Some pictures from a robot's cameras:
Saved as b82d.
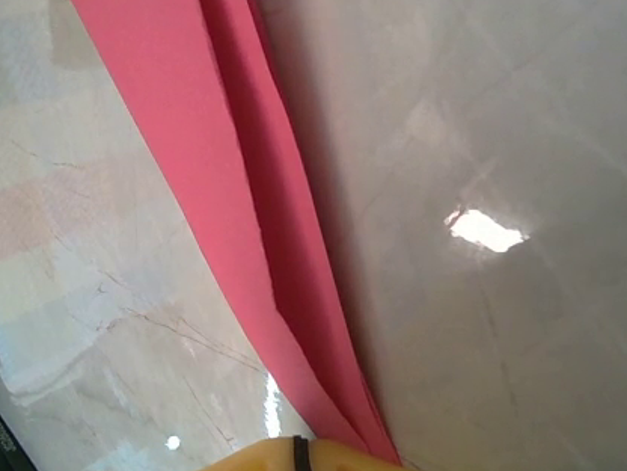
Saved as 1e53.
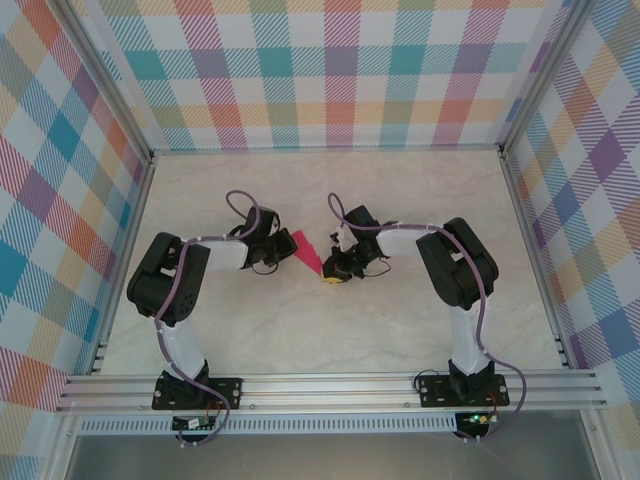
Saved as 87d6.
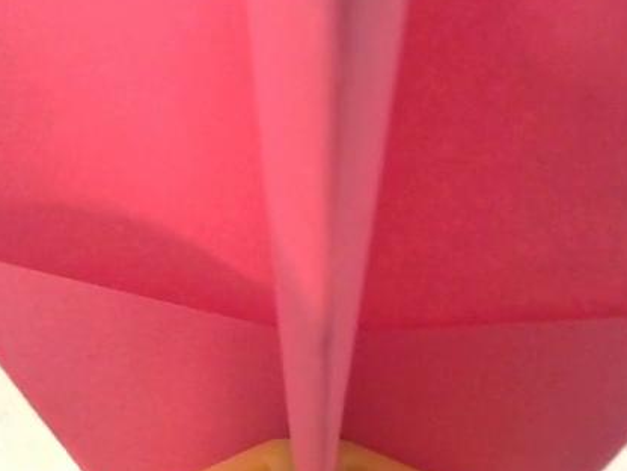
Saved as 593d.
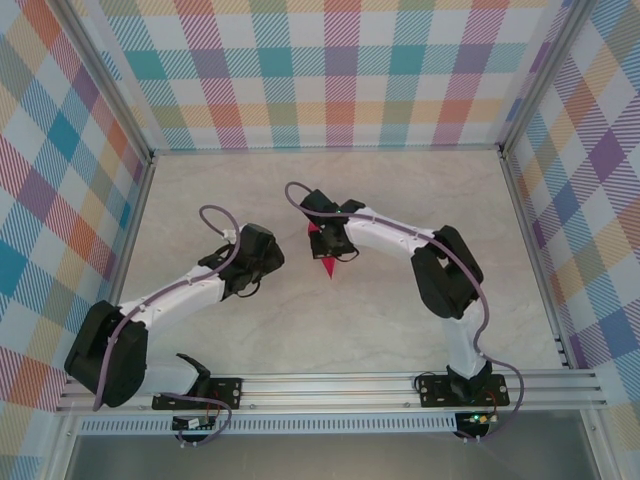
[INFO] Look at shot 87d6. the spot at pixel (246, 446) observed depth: 83 mm
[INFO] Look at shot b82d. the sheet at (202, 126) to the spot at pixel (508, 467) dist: 54 mm
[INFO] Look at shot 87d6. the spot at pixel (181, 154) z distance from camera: 72 mm
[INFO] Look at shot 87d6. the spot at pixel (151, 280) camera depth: 69 mm
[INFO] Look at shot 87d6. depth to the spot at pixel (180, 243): 69 mm
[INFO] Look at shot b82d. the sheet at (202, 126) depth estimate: 76 mm
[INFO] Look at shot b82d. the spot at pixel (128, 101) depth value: 89 mm
